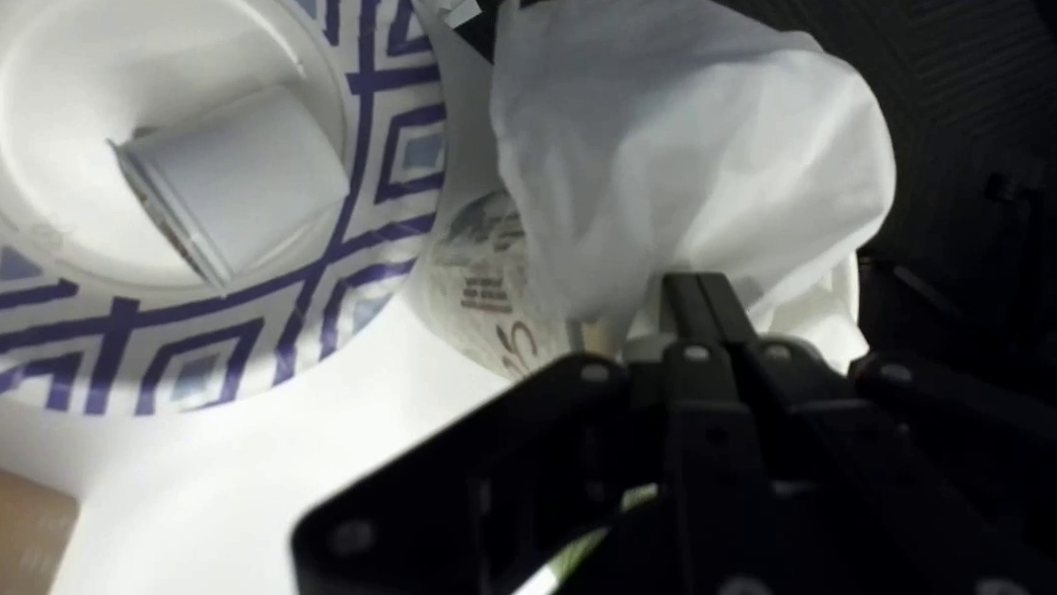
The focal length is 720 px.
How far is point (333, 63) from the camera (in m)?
0.22
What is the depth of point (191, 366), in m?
0.20
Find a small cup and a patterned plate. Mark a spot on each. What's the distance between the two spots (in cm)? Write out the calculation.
Small cup: pixel (233, 174), depth: about 18.4 cm
Patterned plate: pixel (132, 1), depth: about 19.9 cm
Gap across the image: about 6.0 cm
Depth gap = 19.9 - 18.4 = 1.5 cm
Distance = sqrt(gap across the image^2 + depth gap^2) = sqrt(6.0^2 + 1.5^2) = 6.2 cm
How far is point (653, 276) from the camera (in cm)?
16.5
